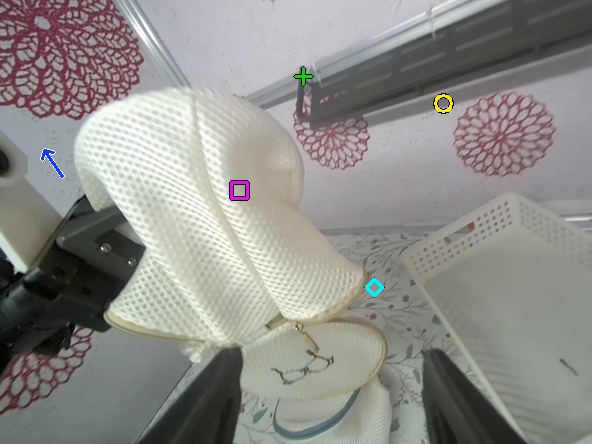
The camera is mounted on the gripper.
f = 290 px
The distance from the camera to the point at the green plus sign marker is 0.573 metres.
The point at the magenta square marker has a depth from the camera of 0.178 metres.
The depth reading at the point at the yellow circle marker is 0.526 metres.
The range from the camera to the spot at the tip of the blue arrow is 0.660 metres.
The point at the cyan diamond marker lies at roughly 0.633 metres from the camera.
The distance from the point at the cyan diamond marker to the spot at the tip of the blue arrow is 0.751 metres.
